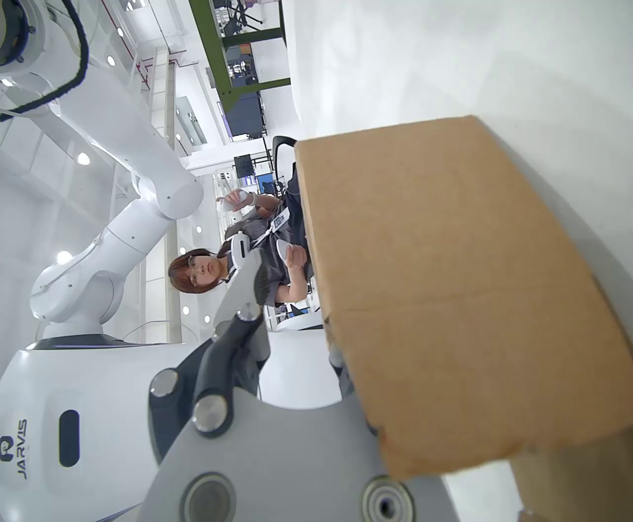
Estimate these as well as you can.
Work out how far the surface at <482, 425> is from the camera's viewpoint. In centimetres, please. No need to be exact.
The depth is 5 cm.
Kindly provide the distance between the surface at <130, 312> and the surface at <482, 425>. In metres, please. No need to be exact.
Around 5.14 m, point to point.
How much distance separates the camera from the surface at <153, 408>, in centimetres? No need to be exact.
It's 6 cm away.
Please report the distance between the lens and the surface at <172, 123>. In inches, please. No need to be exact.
It's roughly 222 in from the lens.
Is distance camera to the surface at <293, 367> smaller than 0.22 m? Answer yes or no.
No.
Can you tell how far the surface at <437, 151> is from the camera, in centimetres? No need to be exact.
Looks like 8 cm.
